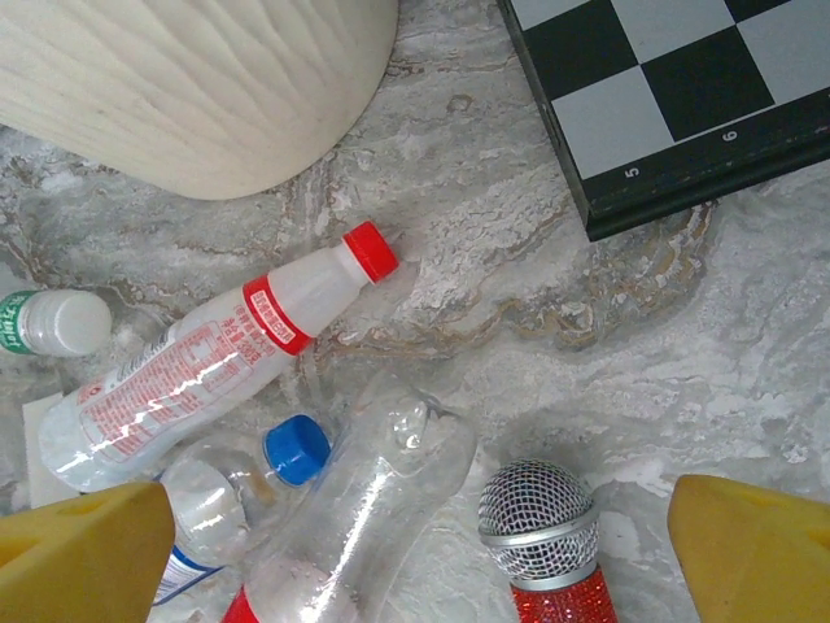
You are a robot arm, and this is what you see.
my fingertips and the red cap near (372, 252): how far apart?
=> 17.6 centimetres.
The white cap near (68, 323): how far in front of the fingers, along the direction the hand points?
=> 19.3 centimetres.
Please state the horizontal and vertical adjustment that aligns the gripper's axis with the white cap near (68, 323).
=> Left 20.4 centimetres, down 5.9 centimetres.
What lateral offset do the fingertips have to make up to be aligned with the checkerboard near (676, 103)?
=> Right 11.0 centimetres.
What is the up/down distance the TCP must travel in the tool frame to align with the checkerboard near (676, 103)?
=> Up 6.1 centimetres.
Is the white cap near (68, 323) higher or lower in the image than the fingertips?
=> Higher.
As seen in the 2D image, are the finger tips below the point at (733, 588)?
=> No.
